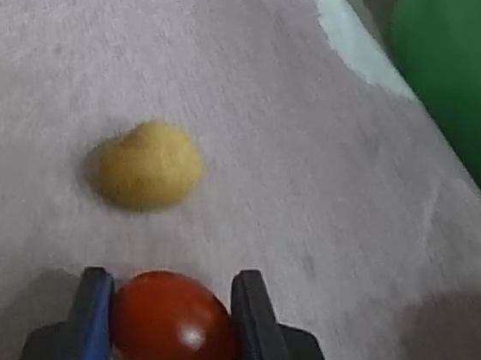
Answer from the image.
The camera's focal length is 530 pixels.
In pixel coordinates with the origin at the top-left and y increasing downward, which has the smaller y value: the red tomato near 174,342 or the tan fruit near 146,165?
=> the tan fruit
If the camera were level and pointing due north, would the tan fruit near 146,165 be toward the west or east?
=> west
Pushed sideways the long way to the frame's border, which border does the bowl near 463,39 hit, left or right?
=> left
